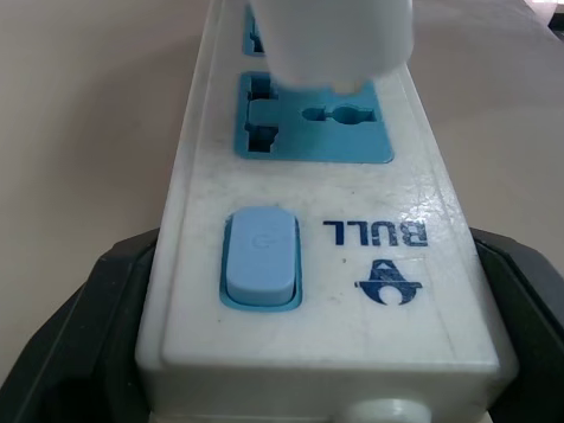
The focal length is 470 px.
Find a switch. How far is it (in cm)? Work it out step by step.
Position in the image: (261, 264)
Edge pixels: (226, 256), (296, 256)
Apparent span = 296 − 226 = 70 px
Actual span ≈ 1.1 cm
Depth = focal length × actual span ÷ apparent span = 470 × 1.1 ÷ 70 = 7.4 cm
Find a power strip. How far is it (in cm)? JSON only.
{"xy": [392, 339], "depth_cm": 6.9}
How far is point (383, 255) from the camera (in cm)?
7.8
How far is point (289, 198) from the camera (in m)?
0.086
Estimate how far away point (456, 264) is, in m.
0.077
